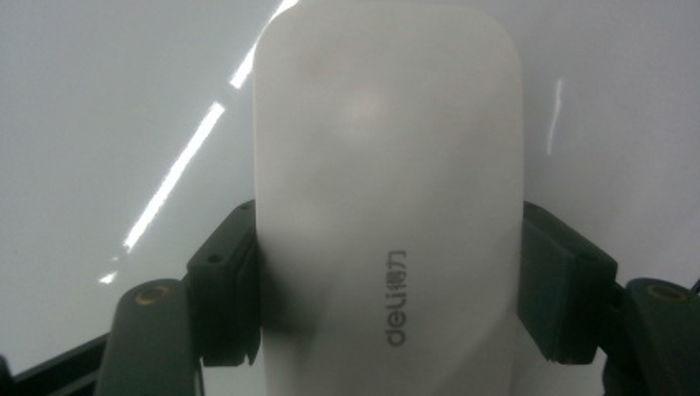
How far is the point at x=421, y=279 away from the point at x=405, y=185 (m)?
0.021 m
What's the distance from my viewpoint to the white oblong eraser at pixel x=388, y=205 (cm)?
7.8 cm
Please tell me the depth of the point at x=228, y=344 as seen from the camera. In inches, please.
2.7 in
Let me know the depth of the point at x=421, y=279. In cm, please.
7.9 cm
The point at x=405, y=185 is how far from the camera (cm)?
7.8 cm
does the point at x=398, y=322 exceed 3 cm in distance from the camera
yes
